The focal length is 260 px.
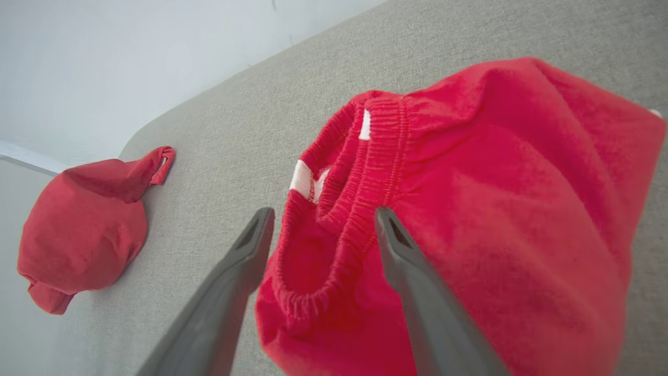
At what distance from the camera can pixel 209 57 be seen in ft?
1.518

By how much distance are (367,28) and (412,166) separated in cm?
19.2

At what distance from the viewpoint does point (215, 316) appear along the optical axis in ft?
0.211

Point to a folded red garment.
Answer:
(500, 208)

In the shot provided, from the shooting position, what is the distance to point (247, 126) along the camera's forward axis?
27.7 cm

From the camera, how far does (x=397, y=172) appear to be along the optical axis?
5.27 inches

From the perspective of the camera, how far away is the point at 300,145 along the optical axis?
22.5 cm

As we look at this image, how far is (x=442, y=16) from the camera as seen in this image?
0.213 metres

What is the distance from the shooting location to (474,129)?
0.129 m

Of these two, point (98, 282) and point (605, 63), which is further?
point (98, 282)

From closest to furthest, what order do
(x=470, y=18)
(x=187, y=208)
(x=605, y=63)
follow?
(x=605, y=63), (x=470, y=18), (x=187, y=208)

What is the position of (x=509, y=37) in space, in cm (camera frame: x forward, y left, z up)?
(17.4, -12.4, 10.5)

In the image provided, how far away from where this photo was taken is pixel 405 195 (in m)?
0.132

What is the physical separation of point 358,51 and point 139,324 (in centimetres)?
34.3

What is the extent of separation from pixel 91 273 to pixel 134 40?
0.407 m

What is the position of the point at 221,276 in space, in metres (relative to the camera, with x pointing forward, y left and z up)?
(0.074, 0.032, -0.026)

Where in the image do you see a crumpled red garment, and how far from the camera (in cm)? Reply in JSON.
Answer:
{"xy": [83, 230], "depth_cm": 25.4}

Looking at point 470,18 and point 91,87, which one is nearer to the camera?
point 470,18

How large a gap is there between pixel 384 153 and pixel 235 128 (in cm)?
21.0
